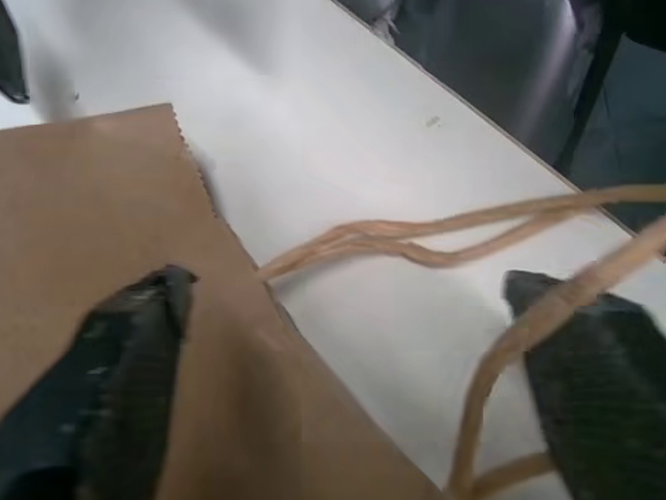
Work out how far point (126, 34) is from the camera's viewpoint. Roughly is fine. 21 centimeters
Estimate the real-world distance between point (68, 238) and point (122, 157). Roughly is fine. 3 centimeters
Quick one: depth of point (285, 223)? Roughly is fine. 16 centimeters
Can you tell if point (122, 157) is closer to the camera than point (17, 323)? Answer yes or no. no
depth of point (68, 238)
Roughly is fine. 13 centimeters
